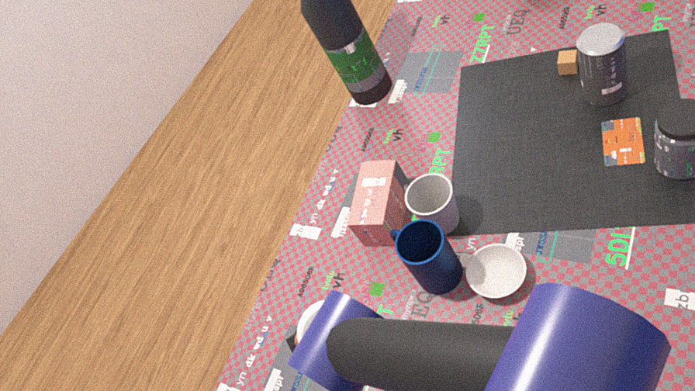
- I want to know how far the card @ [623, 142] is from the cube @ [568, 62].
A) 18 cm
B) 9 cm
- A) 18 cm
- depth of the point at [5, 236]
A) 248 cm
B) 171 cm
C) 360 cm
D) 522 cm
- A) 248 cm
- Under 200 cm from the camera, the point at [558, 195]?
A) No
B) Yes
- B) Yes
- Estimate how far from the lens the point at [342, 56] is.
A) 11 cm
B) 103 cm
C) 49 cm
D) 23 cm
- B) 103 cm
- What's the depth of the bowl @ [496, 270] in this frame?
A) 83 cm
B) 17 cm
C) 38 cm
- A) 83 cm
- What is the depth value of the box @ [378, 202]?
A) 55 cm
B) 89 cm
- B) 89 cm
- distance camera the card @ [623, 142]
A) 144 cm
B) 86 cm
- B) 86 cm
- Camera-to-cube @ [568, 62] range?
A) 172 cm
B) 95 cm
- B) 95 cm
